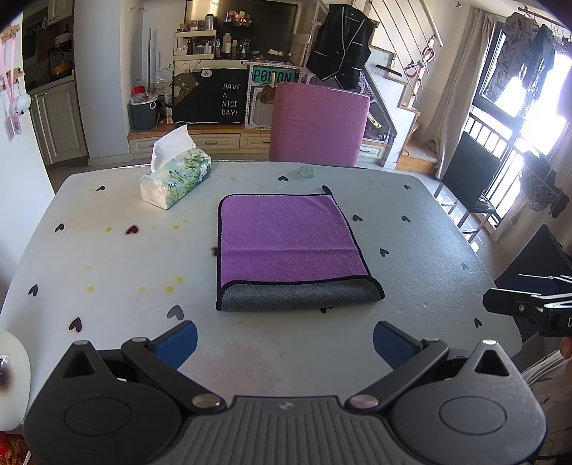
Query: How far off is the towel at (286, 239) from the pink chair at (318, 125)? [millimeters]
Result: 1625 mm
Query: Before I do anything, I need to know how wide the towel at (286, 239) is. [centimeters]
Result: 29.7 cm
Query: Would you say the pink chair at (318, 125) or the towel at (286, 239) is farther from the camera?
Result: The pink chair
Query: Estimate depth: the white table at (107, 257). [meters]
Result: 0.440 m
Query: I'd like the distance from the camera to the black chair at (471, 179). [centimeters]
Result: 147.0 cm
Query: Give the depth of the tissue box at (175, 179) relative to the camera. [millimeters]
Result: 529 mm
